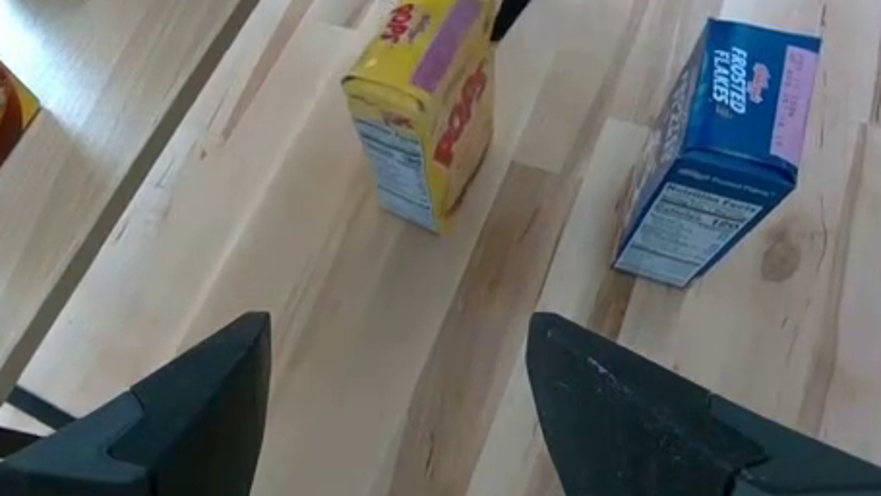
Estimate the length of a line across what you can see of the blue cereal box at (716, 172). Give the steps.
Actual span ≈ 12.2 cm
Edge pixels: (690, 279), (753, 27)
Span in pixels = √((753 − 690)² + (279 − 27)²) = 260 px
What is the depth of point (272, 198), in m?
0.398
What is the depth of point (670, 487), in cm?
6.7
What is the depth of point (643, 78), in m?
0.394
